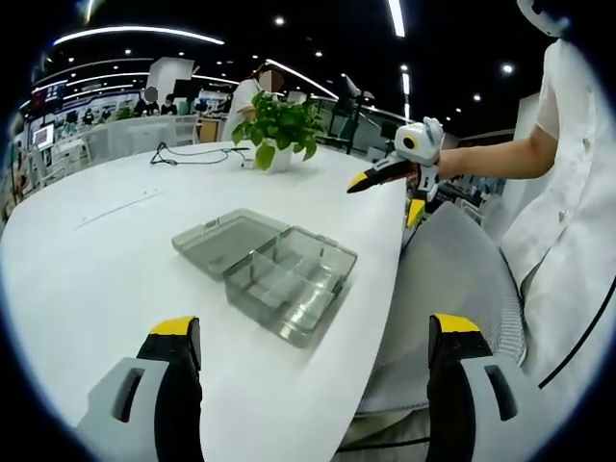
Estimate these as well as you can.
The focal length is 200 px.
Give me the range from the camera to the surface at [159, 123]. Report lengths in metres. about 0.797 metres
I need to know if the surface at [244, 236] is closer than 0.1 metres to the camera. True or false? false
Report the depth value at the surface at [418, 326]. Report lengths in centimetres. about 22.2 centimetres
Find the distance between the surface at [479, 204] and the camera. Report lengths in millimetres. about 2030 millimetres
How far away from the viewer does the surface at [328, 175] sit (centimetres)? about 88.2 centimetres
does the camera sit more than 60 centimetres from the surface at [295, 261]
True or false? false
